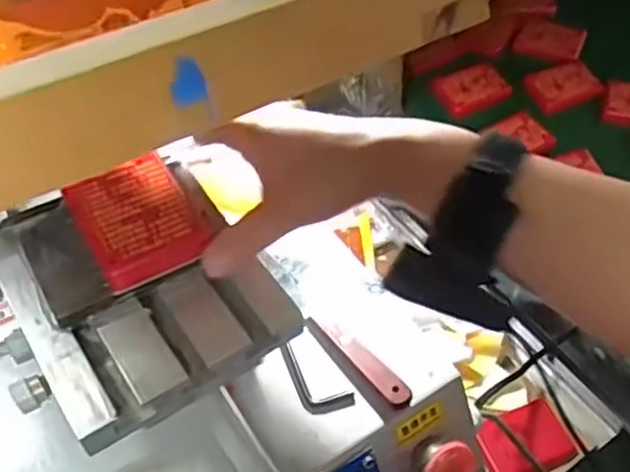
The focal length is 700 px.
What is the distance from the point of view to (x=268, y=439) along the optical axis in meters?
0.43

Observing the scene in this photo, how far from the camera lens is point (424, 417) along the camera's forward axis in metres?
0.45

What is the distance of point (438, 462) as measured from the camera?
43.1cm

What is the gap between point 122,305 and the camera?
0.37m

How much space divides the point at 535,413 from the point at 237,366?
1.183ft

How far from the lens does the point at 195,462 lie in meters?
0.42

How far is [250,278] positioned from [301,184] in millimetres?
56

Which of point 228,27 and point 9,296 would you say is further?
point 9,296

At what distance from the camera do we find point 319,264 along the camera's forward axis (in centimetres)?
52.3

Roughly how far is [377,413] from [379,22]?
29.2cm

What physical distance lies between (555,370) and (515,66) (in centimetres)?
36.0

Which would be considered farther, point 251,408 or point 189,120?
point 251,408

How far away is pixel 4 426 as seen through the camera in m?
0.45

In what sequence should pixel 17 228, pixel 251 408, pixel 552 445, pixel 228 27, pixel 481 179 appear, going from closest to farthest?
pixel 228 27, pixel 481 179, pixel 17 228, pixel 251 408, pixel 552 445

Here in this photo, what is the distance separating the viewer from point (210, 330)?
36.4 centimetres

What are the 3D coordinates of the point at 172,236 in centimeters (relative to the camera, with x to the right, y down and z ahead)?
(-7.2, 0.0, 36.7)

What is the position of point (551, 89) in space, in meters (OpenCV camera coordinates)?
(0.261, -0.162, 0.755)

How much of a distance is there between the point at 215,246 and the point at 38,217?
0.355ft

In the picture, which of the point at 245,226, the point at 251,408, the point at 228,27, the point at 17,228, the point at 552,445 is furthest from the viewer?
the point at 552,445

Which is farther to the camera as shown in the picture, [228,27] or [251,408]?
[251,408]

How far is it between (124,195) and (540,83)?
539 millimetres

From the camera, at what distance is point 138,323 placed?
36.6cm

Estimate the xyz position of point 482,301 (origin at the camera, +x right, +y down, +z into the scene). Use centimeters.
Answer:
(8.8, 3.5, 36.1)
